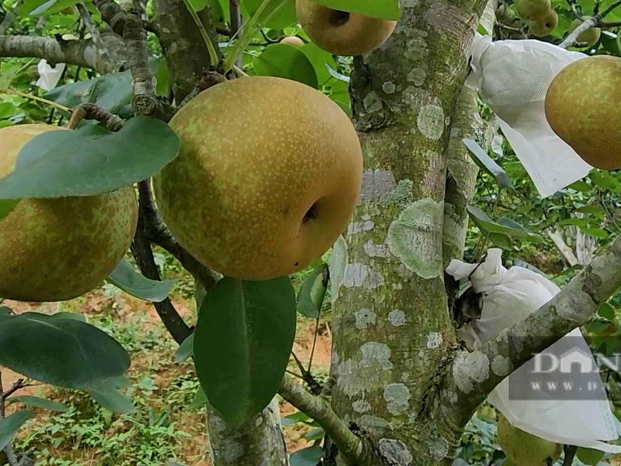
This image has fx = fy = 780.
Prompt: Which of the white netting bag located at (563, 403) and the ripe yellow pear located at (33, 226) is at the front, depth-wise? Answer in a sentence.
Response: The nearer one is the ripe yellow pear.

Prompt: how far the white netting bag located at (563, 403) from the ripe yellow pear located at (33, 226)
Tell me briefly.
Response: Around 0.453 m.

